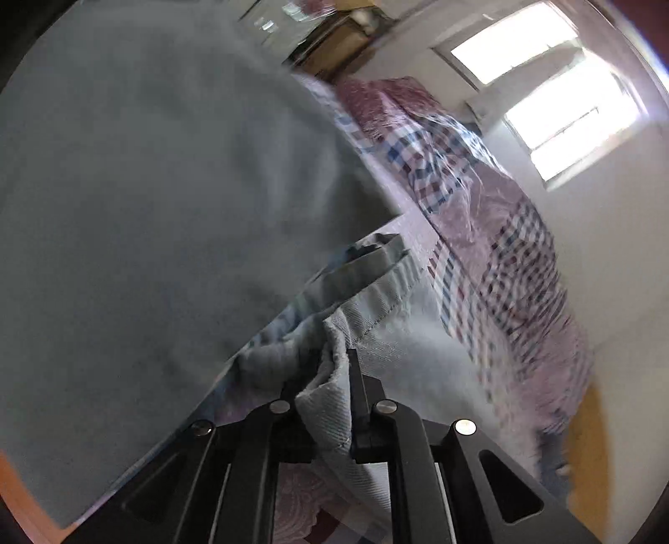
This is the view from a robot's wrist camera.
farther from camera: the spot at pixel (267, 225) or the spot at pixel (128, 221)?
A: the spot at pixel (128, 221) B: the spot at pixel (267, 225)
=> B
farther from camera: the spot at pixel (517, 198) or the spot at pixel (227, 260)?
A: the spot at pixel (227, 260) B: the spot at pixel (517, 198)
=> B
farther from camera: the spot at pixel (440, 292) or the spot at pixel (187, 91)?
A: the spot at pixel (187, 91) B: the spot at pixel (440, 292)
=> B
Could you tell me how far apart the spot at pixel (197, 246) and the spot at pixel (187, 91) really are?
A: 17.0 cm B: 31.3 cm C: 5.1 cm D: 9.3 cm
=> D
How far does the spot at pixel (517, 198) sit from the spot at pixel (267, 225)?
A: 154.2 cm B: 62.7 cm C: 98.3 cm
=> C
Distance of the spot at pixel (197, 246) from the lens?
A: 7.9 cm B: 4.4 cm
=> A
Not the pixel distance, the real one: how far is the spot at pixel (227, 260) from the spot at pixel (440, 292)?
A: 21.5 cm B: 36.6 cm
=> B
